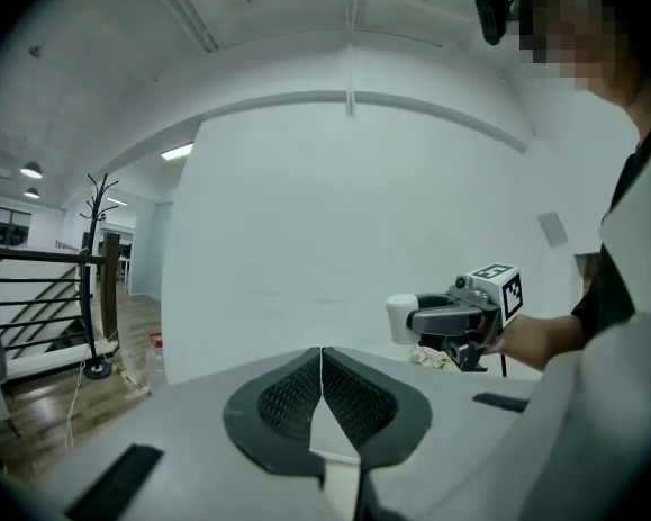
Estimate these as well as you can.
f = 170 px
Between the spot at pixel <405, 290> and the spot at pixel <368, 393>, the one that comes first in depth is the spot at pixel <368, 393>.
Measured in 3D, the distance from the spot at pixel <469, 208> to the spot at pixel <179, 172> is 486 centimetres.
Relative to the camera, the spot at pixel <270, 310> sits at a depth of 74 centimetres.
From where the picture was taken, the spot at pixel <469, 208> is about 69 centimetres away.
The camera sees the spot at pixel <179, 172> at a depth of 285 centimetres.
